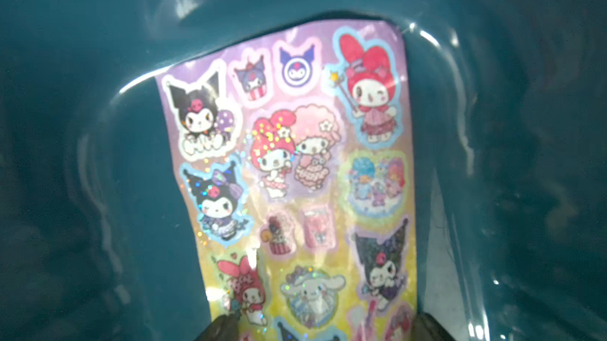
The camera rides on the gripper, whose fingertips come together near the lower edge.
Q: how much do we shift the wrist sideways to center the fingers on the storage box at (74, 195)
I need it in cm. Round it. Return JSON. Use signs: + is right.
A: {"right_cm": -8}
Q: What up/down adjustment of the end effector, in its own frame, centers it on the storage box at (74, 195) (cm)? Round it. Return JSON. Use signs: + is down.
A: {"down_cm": -5}
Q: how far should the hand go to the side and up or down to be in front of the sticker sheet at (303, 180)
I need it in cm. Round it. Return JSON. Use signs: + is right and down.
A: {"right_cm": -1, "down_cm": -5}
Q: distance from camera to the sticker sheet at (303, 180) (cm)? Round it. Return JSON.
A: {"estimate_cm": 8}
